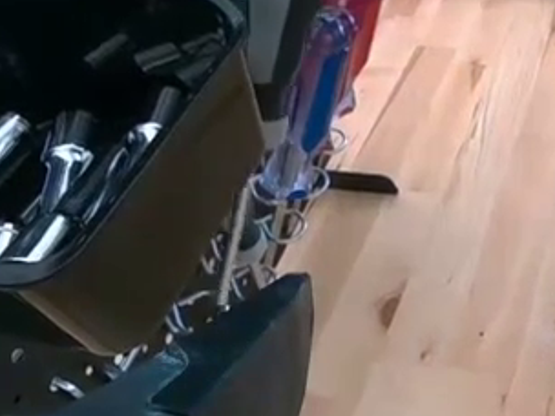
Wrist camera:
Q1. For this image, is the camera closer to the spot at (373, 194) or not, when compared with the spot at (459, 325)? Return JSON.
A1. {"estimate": false}

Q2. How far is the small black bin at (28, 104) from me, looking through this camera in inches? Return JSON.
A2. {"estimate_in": 8.9}

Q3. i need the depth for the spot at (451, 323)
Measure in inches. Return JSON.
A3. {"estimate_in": 15.1}

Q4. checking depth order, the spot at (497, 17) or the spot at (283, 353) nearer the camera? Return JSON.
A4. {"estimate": "spot at (283, 353)"}

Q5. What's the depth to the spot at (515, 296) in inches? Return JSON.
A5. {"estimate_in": 14.9}

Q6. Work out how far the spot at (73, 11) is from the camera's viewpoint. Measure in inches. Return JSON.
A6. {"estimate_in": 8.0}

